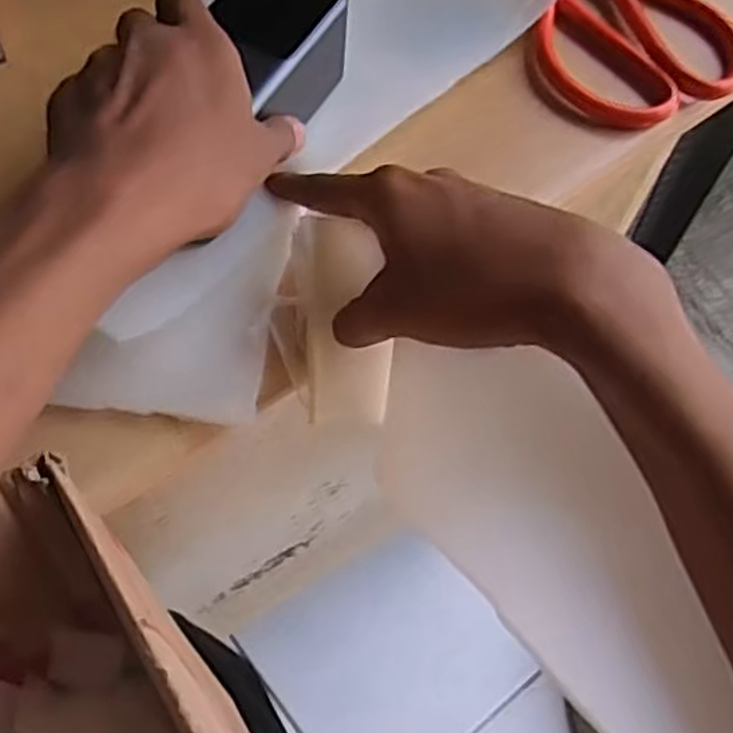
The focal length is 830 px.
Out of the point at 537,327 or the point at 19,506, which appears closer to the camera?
the point at 19,506

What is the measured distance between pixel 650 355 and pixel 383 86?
0.220 metres

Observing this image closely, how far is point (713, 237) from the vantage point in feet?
4.392

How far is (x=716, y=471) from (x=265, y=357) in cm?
17.1

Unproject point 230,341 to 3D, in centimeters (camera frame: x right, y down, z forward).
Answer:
(-5.9, -1.1, 35.1)

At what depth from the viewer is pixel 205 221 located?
28.0 centimetres

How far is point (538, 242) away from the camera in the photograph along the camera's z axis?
0.285 metres

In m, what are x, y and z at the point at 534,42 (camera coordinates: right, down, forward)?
(0.086, -0.169, 0.440)

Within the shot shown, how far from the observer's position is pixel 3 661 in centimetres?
28.3

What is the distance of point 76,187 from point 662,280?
0.191 meters

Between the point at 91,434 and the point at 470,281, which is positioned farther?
the point at 91,434

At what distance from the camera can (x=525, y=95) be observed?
436 millimetres

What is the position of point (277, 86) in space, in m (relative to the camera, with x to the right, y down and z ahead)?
(-0.039, -0.121, 0.351)

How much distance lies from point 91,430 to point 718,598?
0.794 ft

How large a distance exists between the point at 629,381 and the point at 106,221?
175 millimetres

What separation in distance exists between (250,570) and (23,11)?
461mm

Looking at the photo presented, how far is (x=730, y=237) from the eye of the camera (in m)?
1.336

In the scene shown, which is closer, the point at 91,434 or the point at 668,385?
the point at 668,385

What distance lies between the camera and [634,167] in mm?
516

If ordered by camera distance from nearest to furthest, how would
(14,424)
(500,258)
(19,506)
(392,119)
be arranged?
(14,424) < (19,506) < (500,258) < (392,119)

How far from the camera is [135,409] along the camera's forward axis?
0.335 meters

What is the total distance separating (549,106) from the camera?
430mm

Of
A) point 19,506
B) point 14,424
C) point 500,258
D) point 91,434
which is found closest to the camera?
point 14,424
